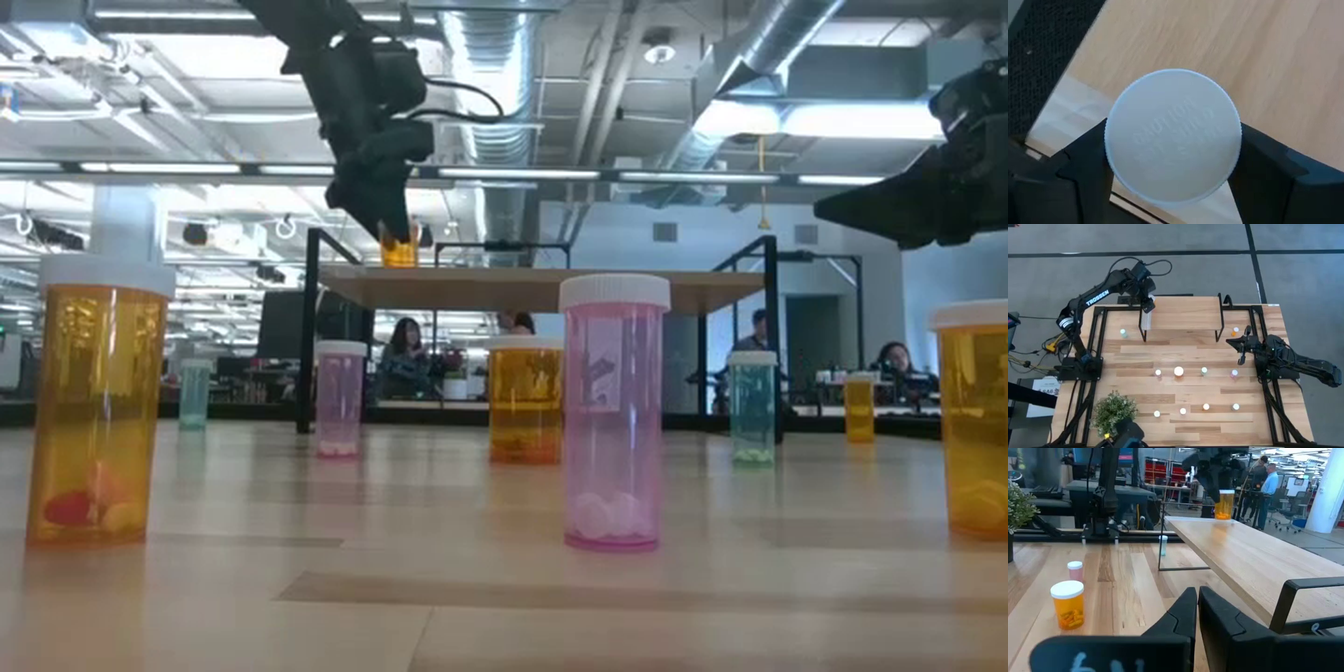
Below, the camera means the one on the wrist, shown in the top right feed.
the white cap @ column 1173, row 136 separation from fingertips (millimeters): 29
